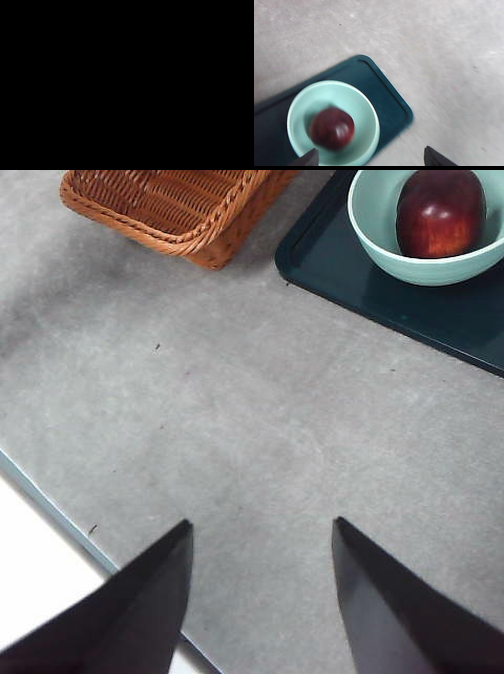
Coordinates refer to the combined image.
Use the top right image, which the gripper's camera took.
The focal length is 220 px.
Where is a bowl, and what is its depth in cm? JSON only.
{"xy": [364, 125], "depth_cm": 32.7}
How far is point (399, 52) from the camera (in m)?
0.460
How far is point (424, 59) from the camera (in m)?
0.477
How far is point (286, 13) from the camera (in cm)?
40.2
